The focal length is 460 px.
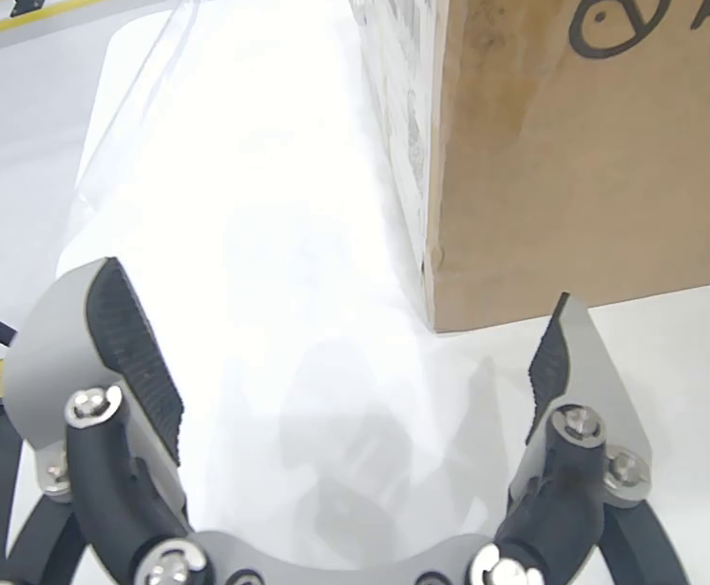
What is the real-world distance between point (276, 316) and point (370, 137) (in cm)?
12.6

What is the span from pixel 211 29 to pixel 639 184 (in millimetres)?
353

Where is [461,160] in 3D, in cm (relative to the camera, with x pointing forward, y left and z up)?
(11.0, -2.6, 3.2)

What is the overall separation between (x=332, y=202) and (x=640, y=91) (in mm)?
170

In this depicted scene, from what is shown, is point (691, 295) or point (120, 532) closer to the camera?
point (120, 532)

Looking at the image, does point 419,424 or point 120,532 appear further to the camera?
point 419,424

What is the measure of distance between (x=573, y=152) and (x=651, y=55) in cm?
2.7

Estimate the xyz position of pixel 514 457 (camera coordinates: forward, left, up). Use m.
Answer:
(0.177, -0.061, -0.063)

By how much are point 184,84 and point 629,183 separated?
0.309 m

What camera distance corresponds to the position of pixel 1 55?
152.9 cm

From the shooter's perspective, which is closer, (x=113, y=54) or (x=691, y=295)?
(x=691, y=295)

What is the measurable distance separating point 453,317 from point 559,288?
0.136 ft

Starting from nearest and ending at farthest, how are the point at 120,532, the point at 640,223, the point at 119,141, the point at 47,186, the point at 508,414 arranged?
the point at 120,532, the point at 640,223, the point at 508,414, the point at 119,141, the point at 47,186

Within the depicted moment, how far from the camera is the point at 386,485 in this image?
0.585 feet

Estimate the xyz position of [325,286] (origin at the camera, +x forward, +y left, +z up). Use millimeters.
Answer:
(225, 14, 3)

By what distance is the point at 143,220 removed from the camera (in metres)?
0.263

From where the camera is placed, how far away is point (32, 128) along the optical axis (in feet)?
4.243

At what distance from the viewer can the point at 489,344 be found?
0.199 meters

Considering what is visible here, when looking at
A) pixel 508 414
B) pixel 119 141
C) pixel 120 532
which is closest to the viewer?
pixel 120 532

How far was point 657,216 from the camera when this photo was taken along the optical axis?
14.3 centimetres

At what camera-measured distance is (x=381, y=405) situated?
193 millimetres

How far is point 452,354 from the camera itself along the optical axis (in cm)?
20.0

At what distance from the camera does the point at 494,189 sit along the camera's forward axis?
12.1cm
